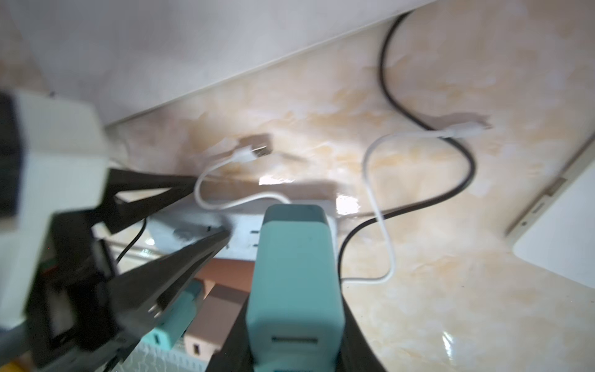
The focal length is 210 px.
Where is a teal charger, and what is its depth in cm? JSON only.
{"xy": [294, 314], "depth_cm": 5.9}
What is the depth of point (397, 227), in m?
0.173
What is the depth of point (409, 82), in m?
0.136
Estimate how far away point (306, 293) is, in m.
0.062
